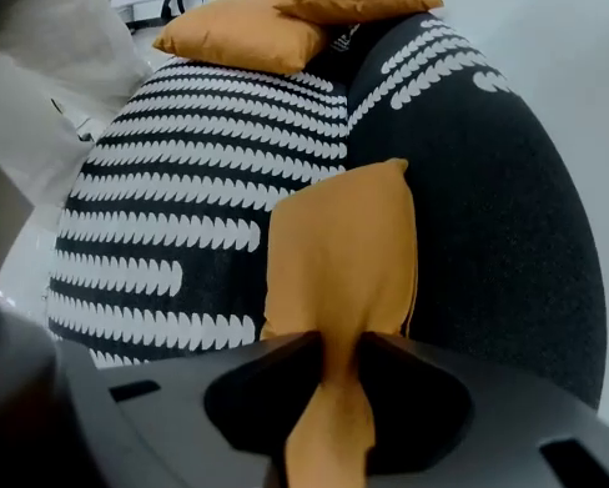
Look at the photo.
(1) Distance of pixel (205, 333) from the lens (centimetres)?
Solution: 20.9 centimetres.
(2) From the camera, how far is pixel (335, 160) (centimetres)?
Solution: It's 33.9 centimetres away.
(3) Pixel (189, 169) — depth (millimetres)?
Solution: Looks like 267 millimetres.
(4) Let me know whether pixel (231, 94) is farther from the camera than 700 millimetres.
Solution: No
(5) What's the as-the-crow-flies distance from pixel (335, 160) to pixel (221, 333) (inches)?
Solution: 13.2 inches
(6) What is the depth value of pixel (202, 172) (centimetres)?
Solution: Roughly 27.0 centimetres.
